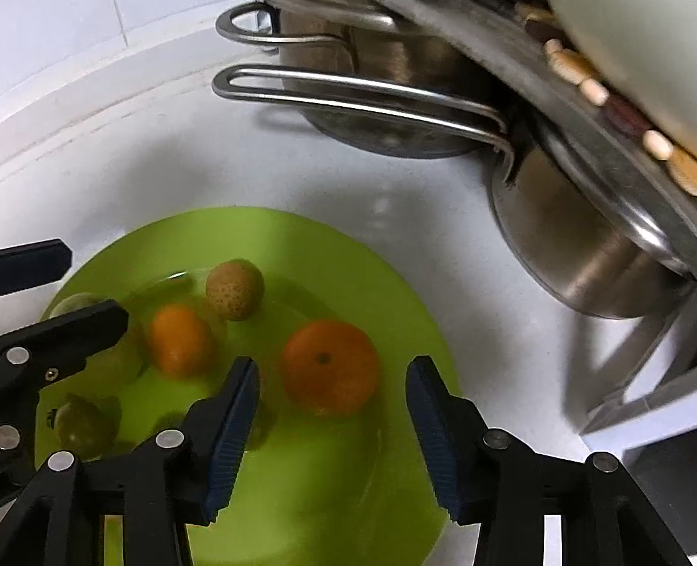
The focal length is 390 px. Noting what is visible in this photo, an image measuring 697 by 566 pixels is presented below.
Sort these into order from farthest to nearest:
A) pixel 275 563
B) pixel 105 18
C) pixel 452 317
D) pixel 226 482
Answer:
pixel 105 18 > pixel 452 317 > pixel 275 563 > pixel 226 482

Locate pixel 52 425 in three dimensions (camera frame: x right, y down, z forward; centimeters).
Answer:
(-13.5, 6.9, 13.0)

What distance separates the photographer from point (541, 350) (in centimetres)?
18.8

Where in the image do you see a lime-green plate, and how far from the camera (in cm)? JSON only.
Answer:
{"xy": [377, 519], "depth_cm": 13.6}

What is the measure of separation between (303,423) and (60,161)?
0.941ft

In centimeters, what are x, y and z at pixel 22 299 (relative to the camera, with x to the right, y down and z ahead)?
(-21.1, 1.5, 18.5)

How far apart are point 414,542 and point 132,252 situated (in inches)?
7.71

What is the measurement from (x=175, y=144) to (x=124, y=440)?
20.8 centimetres

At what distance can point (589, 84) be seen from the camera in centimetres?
9.1

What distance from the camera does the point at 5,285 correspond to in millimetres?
102

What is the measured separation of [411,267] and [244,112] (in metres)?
0.181

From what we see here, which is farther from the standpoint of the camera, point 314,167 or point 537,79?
point 314,167

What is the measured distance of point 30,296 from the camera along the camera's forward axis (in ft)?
0.612

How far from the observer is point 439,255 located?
0.703ft

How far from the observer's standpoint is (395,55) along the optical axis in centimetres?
17.7

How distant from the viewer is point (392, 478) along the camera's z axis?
144 millimetres

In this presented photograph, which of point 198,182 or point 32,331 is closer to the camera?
point 32,331

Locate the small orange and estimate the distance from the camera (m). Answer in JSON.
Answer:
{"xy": [179, 338], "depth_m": 0.149}

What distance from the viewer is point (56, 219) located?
0.216m
